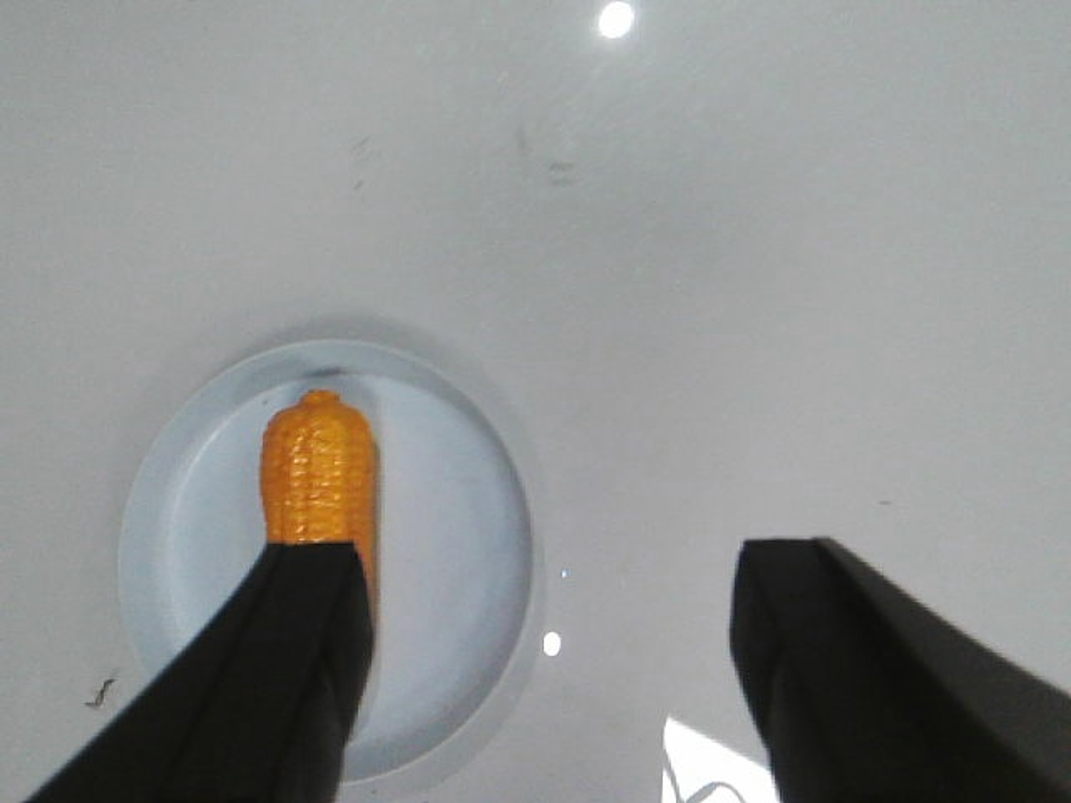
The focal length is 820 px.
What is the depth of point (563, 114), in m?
0.36
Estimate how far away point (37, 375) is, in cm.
38.3
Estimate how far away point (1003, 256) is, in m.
0.34
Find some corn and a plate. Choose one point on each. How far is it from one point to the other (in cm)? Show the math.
Corn: pixel (318, 459), depth ≈ 32.1 cm
Plate: pixel (456, 534), depth ≈ 35.5 cm
Gap in the image plane ≈ 6.2 cm
Depth gap = 35.5 − 32.1 = 3.4 cm
Straight-line distance = √(gap in the image plane² + depth gap²) = √(6.2² + 3.4²) = 7.1 cm
